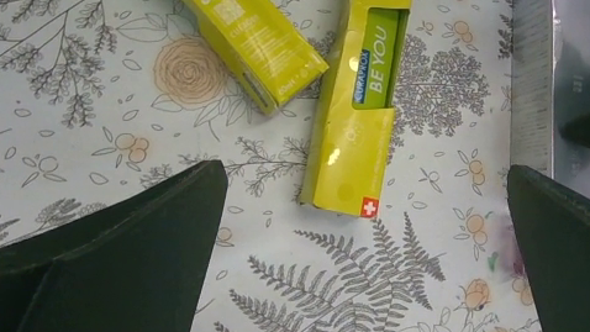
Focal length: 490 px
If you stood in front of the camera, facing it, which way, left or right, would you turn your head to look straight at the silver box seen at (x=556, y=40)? left
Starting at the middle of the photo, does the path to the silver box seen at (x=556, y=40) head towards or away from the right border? towards
